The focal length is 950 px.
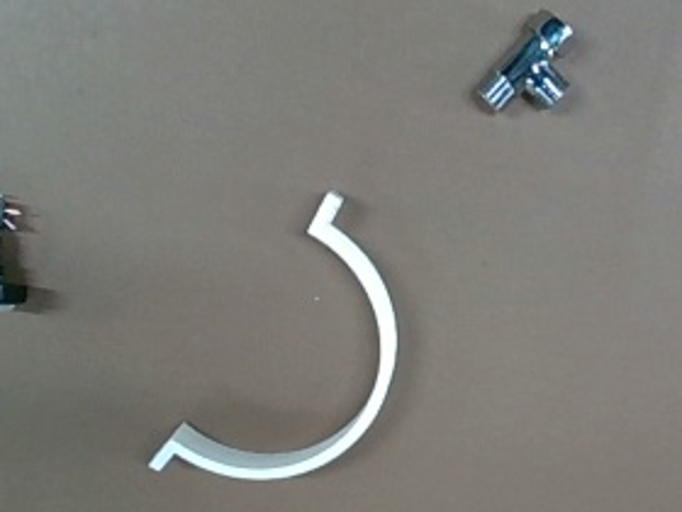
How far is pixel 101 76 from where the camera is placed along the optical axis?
0.56 metres

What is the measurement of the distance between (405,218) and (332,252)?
0.05m

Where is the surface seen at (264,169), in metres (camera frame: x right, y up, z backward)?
(-0.042, 0.048, -0.556)

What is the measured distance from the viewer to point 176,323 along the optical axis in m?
0.57

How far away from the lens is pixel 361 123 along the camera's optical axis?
1.791ft

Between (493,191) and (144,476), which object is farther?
(144,476)

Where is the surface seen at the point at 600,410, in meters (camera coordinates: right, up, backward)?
(0.156, -0.093, -0.550)

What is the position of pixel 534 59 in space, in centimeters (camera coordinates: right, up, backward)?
(10.6, 10.6, -51.8)

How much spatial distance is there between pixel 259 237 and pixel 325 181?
0.166 ft

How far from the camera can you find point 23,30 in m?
0.56

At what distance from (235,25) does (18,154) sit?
14.7 centimetres

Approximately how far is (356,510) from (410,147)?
22.3 centimetres

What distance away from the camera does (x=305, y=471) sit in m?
0.57

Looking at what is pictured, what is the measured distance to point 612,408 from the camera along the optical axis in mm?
549

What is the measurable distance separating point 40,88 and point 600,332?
0.35m

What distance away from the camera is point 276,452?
22.67 inches

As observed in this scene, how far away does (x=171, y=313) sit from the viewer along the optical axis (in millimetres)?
573

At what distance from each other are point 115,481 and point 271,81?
0.26 m

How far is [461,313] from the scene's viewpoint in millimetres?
552

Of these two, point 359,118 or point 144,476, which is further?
point 144,476
